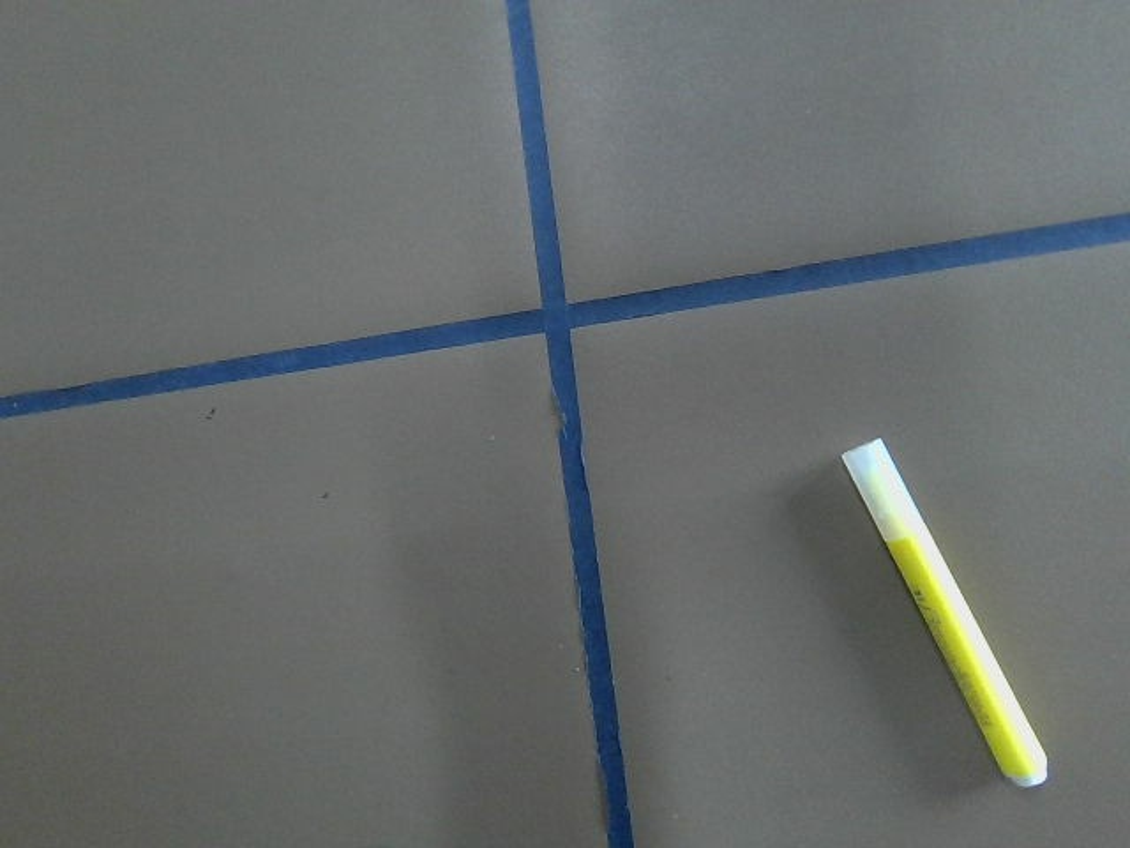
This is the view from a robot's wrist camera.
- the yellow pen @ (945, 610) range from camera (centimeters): 29
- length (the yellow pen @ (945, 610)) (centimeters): 13
